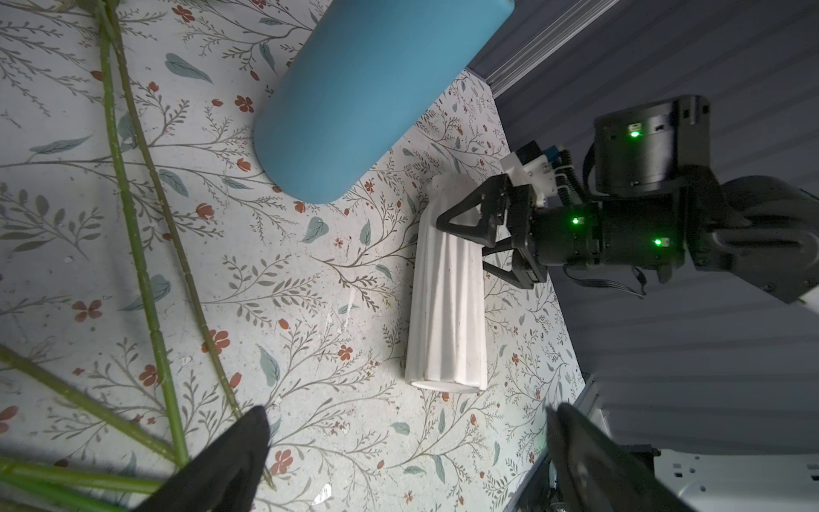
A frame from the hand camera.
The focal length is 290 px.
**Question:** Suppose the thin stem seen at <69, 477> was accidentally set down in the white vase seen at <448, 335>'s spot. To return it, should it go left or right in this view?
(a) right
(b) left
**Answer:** (b)

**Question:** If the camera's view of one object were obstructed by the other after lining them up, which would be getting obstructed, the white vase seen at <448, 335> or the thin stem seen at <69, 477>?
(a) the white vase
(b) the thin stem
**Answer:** (a)

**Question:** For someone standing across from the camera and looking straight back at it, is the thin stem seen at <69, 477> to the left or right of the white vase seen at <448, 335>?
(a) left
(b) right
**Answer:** (b)

